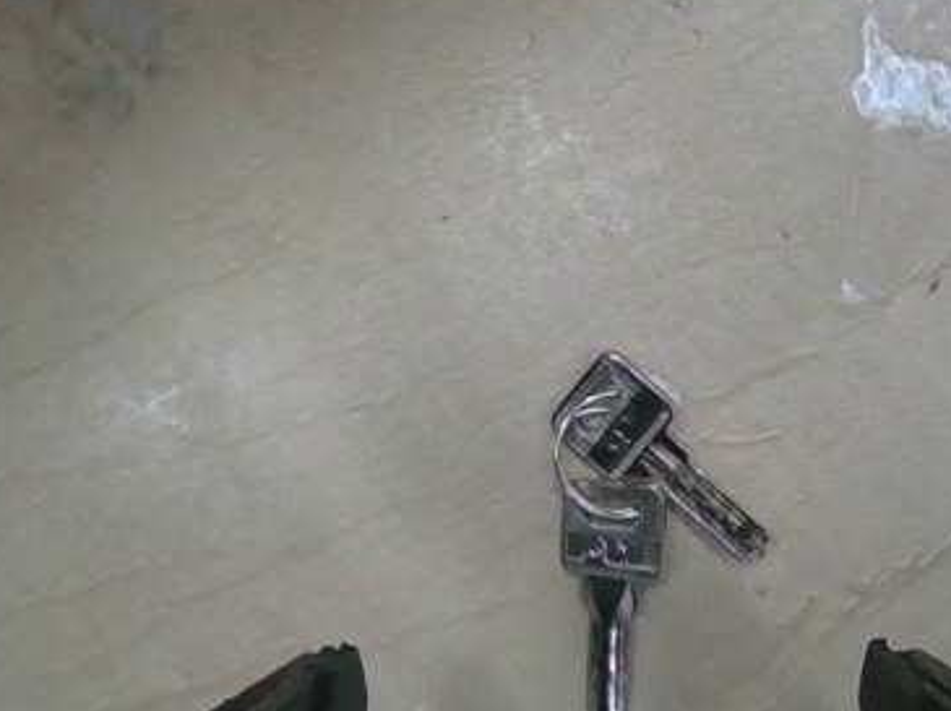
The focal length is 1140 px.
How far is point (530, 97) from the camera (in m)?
0.189
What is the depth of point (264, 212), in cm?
19.3
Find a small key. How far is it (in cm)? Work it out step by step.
Location: (613, 412)
Edge pixels: (577, 385), (767, 543)
Size in pixels = √((767 - 577)² + (543 - 385)²) = 247 px
Real size ≈ 4.1 cm
Distance = focal length · real size / size in pixels = 1140 · 4.1 / 247 = 18.9 cm
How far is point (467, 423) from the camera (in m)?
0.193
